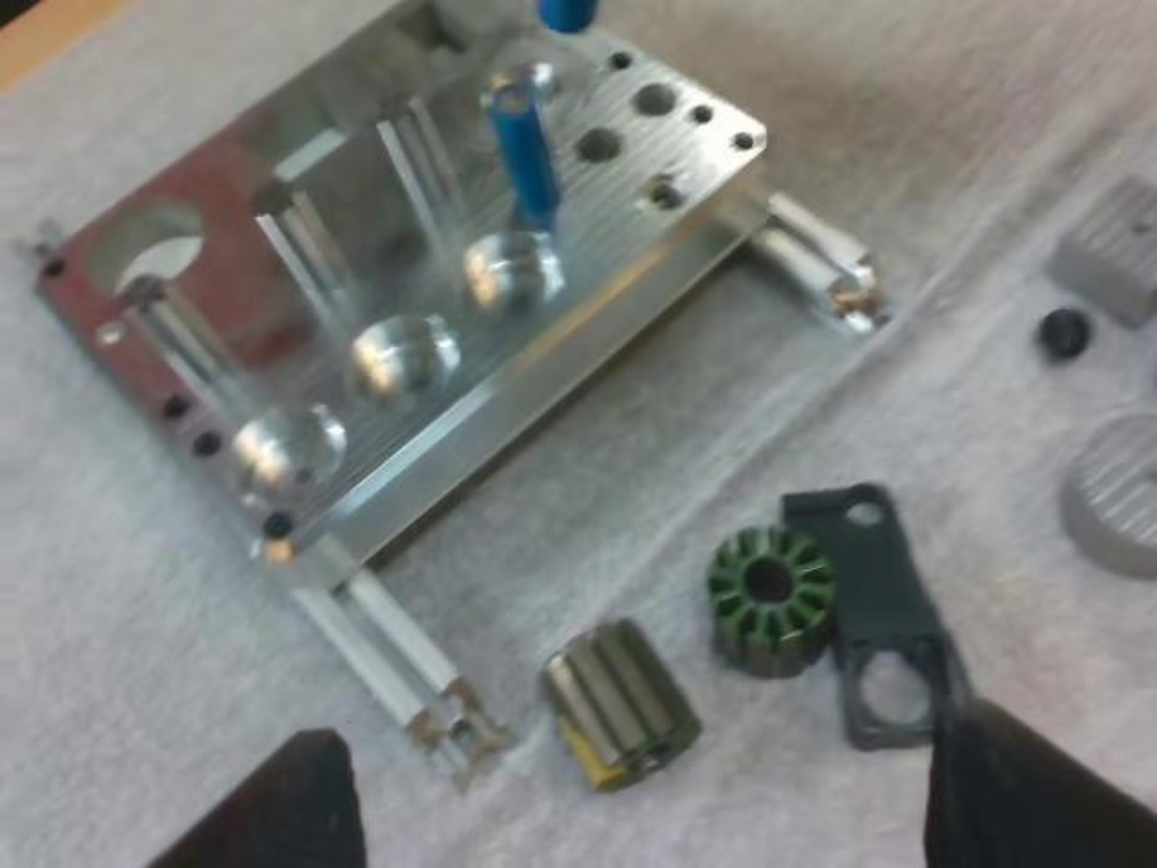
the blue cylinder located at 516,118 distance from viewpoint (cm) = 36.8
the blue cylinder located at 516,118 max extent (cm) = 4.7
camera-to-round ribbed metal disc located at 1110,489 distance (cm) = 34.9
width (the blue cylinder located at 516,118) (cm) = 1.6
